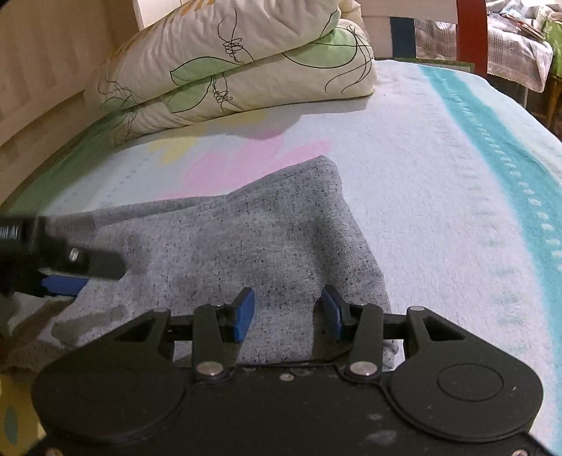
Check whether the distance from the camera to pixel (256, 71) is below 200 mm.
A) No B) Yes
A
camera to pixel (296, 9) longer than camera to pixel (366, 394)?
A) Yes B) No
A
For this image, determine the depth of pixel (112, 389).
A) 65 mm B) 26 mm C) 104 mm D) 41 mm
D
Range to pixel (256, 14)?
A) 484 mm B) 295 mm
B
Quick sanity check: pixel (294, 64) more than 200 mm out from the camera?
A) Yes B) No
A
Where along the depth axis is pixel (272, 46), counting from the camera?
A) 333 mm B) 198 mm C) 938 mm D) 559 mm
A
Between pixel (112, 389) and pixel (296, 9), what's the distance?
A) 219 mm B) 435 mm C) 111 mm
B
